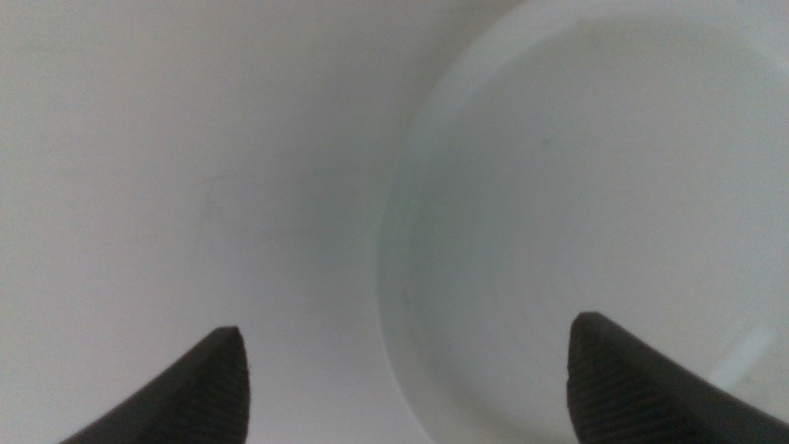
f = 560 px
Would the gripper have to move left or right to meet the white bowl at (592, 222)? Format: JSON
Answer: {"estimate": "right"}
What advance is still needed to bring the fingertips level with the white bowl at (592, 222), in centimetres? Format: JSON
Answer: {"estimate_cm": 8.3}
